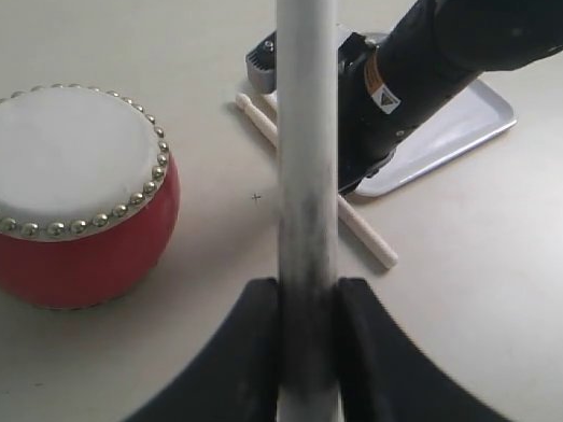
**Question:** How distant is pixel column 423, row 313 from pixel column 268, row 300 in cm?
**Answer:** roughly 34 cm

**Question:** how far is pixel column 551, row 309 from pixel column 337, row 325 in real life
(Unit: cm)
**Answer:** Best guess: 40 cm.

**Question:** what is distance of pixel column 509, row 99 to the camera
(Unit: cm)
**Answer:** 61 cm, roughly.

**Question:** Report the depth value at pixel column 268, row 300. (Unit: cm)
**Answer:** Pixel column 268, row 300 sits about 10 cm away.

